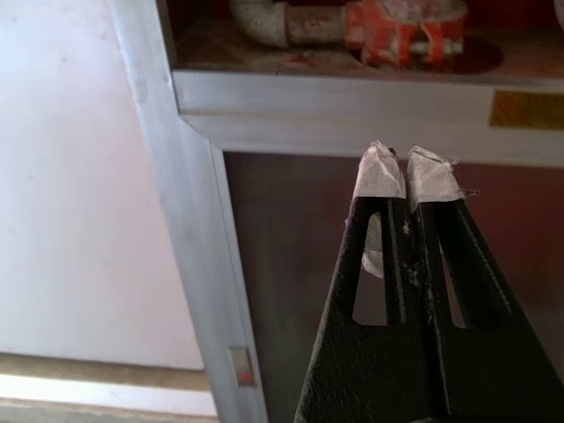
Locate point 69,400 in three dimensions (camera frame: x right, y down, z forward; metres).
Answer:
(-0.448, 0.408, 1.251)

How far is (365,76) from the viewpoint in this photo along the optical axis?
42.1cm

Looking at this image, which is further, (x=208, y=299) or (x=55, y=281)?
(x=55, y=281)

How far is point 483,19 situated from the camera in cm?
51.2

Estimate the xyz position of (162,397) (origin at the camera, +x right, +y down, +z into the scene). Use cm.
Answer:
(-23.8, 38.5, 117.1)

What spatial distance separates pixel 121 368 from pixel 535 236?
0.944 metres

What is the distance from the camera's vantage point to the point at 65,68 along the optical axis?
29.22 inches

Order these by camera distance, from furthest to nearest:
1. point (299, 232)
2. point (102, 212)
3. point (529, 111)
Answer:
point (102, 212) > point (299, 232) > point (529, 111)

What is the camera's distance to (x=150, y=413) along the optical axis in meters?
1.223

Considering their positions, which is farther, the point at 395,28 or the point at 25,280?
the point at 25,280

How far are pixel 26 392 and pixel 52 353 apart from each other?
137 mm

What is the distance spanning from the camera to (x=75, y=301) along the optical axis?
1.071m

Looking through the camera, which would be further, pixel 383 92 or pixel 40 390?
pixel 40 390

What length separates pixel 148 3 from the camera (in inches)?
16.48

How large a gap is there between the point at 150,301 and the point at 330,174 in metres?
0.641

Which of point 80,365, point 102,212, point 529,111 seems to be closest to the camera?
point 529,111

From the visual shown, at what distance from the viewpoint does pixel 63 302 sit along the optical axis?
1.081 m

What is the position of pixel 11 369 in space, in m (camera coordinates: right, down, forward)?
(-0.553, 0.329, 1.224)

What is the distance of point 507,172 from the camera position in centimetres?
44.5

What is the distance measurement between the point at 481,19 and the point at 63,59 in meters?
0.532

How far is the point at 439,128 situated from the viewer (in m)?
0.430

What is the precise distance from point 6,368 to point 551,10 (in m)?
1.230

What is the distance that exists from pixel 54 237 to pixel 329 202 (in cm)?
62.2
